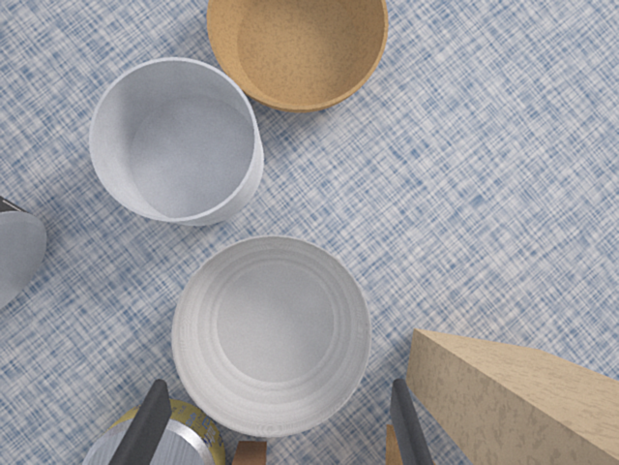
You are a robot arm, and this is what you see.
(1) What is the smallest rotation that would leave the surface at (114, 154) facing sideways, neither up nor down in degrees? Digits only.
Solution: 1
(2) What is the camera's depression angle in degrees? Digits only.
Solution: 86
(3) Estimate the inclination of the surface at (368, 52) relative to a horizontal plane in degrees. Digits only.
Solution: 60
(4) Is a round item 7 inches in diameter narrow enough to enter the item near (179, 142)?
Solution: no
